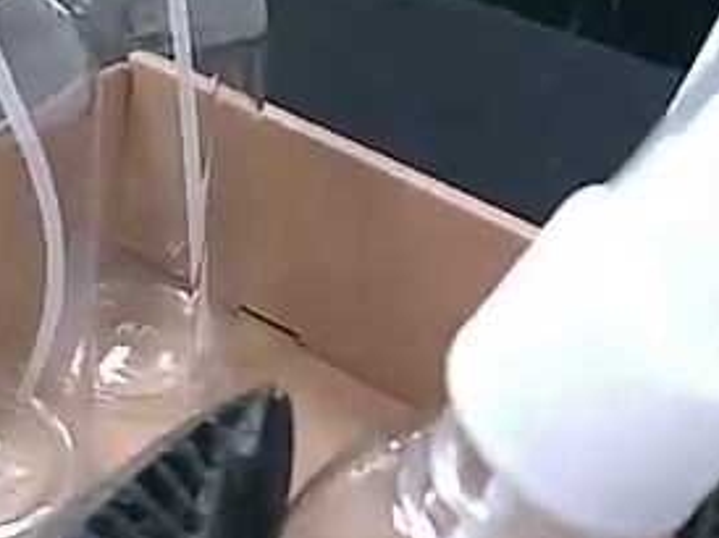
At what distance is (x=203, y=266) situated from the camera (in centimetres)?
23.6

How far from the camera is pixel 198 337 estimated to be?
242 millimetres

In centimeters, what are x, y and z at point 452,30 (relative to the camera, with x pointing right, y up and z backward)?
(2.9, 7.5, -37.0)

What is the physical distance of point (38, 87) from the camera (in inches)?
6.78

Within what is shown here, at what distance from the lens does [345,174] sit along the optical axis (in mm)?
226

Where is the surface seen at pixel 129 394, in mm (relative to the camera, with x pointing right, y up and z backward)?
(-44, -24, -236)

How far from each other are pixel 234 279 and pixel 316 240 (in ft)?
0.073

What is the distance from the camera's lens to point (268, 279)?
9.76 inches

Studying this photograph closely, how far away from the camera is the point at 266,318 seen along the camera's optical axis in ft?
0.839

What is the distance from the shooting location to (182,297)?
0.244 m

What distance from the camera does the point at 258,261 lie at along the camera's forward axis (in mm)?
247

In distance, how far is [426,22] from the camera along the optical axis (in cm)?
37.0

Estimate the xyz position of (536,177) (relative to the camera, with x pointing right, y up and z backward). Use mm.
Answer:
(48, 25, -322)
